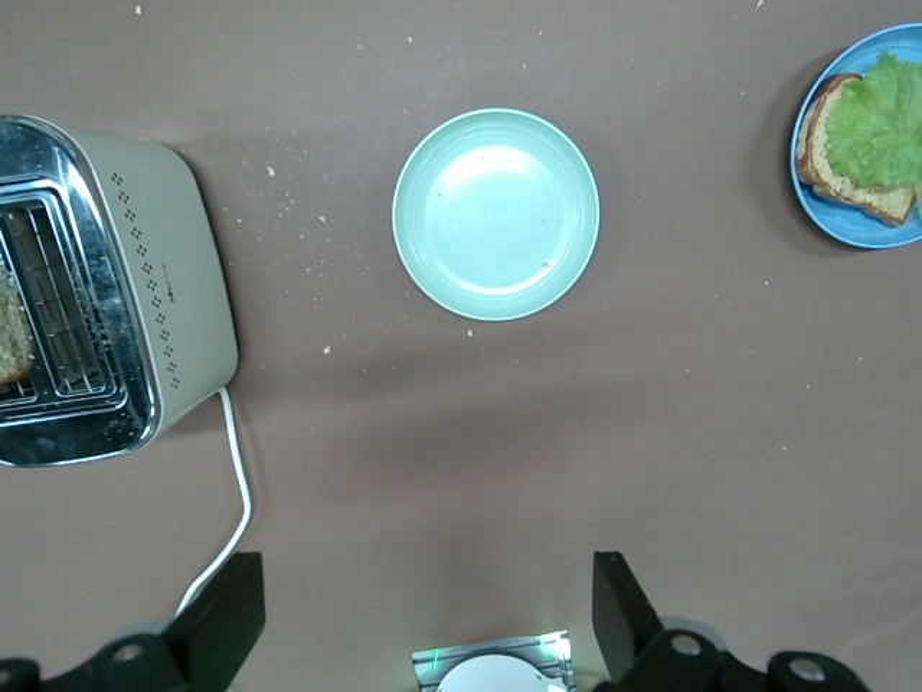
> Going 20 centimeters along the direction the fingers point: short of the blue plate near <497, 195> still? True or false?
true
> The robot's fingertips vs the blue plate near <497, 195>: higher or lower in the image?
lower
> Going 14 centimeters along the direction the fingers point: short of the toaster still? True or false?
true
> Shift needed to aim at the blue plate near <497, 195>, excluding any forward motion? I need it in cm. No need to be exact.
4 centimeters to the right, 18 centimeters up
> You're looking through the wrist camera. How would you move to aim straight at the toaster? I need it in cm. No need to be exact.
24 centimeters to the left, 10 centimeters up
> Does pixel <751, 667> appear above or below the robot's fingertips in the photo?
below
